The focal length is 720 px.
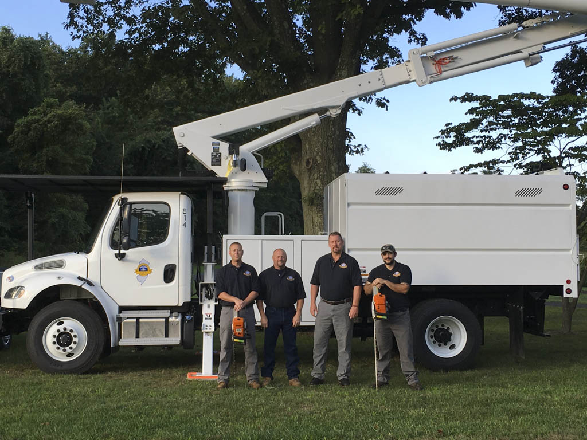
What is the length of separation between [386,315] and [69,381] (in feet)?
13.1

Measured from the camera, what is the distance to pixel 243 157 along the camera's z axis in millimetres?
10398

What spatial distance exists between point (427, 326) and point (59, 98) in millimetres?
39516

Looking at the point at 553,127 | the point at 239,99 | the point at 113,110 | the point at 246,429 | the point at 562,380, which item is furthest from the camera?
the point at 113,110

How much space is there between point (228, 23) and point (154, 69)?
246 cm

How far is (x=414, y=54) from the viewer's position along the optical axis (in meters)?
11.3

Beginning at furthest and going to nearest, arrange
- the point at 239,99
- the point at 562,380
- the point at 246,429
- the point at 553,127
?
the point at 239,99
the point at 553,127
the point at 562,380
the point at 246,429

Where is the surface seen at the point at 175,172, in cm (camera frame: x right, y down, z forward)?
(-719, -292, 4366)

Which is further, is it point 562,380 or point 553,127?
point 553,127

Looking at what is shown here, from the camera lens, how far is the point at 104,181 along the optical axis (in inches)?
380

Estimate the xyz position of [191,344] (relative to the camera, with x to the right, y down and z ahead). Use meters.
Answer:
(-1.39, 1.69, 9.70)

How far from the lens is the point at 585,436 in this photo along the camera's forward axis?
608 centimetres

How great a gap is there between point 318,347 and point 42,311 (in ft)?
12.2

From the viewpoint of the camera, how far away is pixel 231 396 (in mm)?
7887

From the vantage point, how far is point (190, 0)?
16.5 metres

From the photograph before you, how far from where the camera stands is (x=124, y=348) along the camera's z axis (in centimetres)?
1191

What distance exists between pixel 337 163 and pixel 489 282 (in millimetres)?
5698

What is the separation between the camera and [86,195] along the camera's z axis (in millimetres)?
11078

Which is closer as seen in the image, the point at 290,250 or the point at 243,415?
the point at 243,415

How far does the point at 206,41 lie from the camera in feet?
58.6

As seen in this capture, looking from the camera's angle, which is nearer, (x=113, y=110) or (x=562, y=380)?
(x=562, y=380)

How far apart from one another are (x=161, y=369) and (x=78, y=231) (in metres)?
28.4

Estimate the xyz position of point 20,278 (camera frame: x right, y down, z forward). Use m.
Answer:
(-3.70, 0.80, 9.70)
